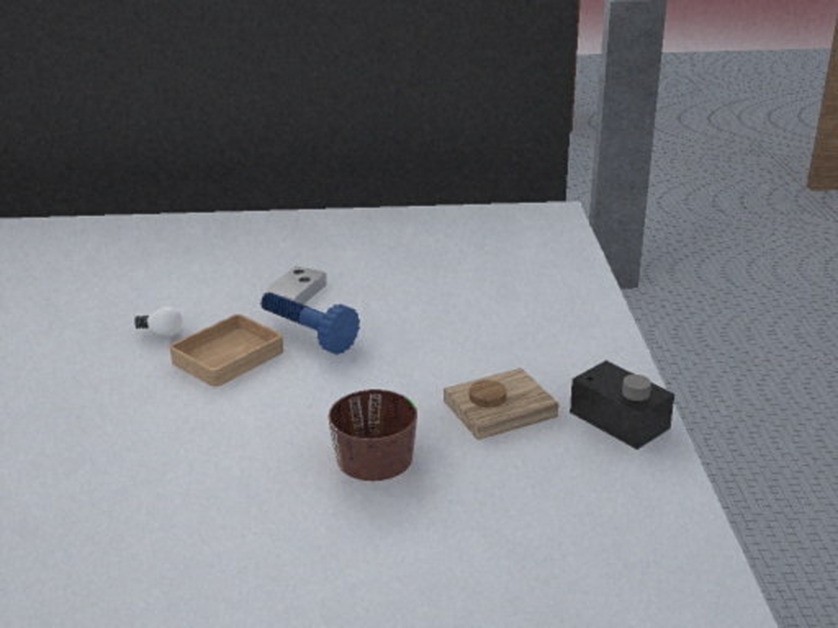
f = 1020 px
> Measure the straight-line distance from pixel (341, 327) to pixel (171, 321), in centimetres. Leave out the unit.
17.5
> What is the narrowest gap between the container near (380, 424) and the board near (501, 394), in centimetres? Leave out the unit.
5.4
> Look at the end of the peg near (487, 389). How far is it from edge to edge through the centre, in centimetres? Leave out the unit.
3.3
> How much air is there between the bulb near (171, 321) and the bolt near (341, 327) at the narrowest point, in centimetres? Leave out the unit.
7.9
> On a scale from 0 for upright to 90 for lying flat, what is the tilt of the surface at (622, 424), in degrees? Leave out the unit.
0
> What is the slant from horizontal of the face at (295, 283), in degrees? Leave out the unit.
5
